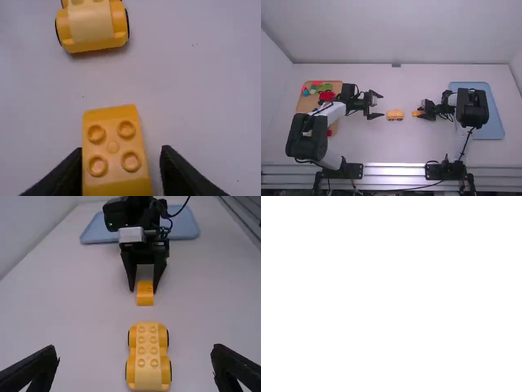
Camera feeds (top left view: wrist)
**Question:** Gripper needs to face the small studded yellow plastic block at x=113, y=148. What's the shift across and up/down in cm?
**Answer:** 0.5cm to the left, 1.2cm up.

